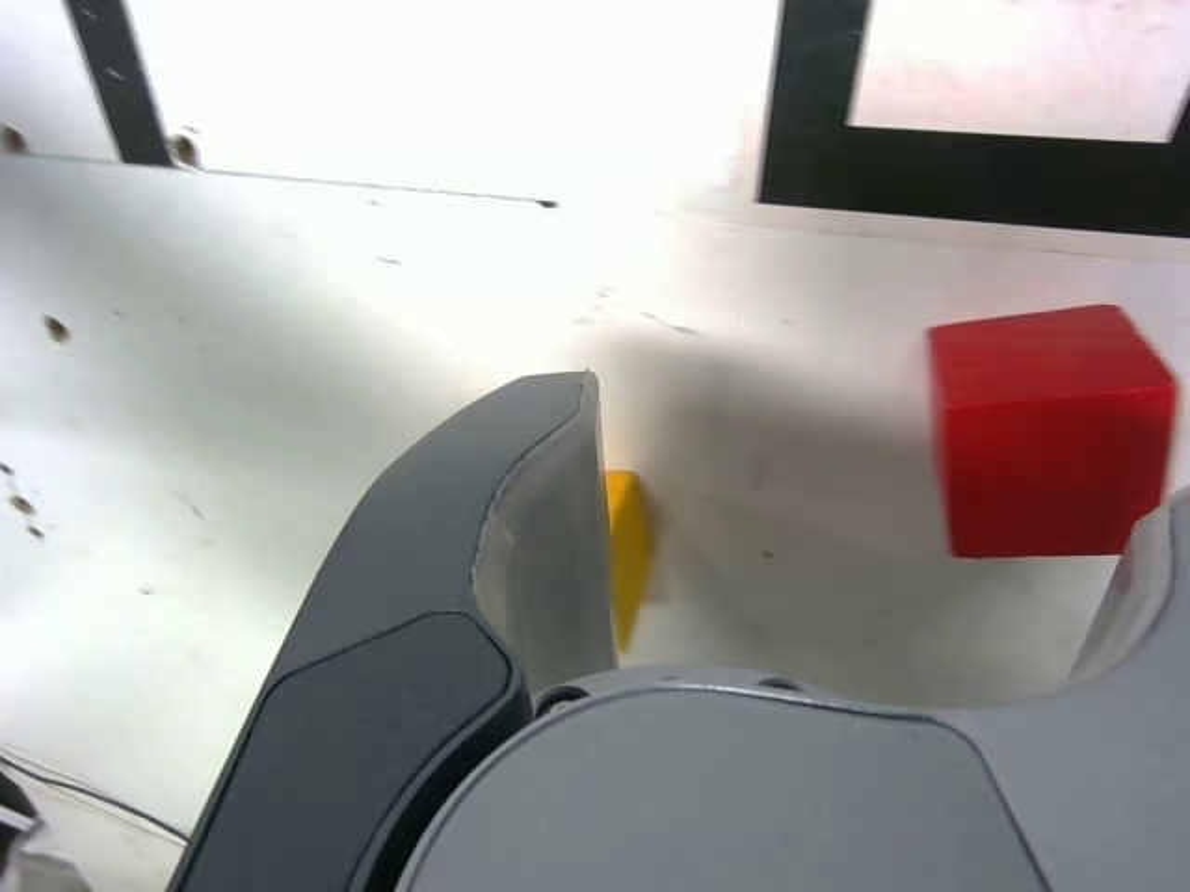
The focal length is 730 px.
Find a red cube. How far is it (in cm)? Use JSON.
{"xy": [1051, 432], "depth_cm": 14.2}
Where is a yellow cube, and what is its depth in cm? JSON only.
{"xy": [629, 547], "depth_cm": 22.3}
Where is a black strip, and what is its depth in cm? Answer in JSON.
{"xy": [119, 84], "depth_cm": 20.3}
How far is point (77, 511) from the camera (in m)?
0.32
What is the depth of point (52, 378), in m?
0.28
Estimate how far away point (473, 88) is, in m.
0.18
